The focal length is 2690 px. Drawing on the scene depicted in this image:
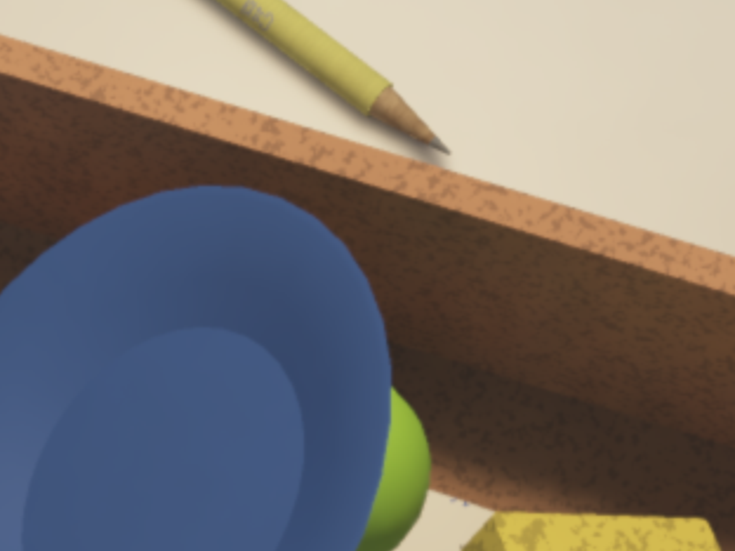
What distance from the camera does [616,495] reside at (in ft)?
3.003

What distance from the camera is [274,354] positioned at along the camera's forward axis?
0.770 m

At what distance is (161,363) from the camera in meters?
0.794

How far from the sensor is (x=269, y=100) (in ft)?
3.159

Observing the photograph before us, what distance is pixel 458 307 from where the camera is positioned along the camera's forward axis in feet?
2.907

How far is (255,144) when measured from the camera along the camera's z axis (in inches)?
32.39

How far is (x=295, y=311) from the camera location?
76.4 cm

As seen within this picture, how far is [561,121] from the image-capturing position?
3.186 feet

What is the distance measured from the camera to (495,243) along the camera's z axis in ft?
2.737
